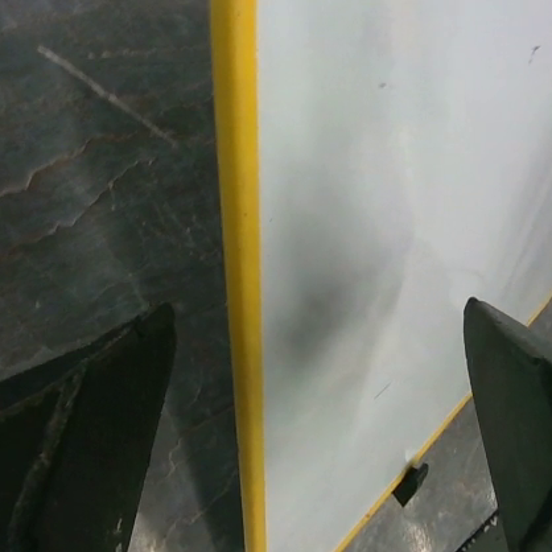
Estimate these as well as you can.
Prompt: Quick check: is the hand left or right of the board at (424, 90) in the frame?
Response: left

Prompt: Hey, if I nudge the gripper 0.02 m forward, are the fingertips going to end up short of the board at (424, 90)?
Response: yes

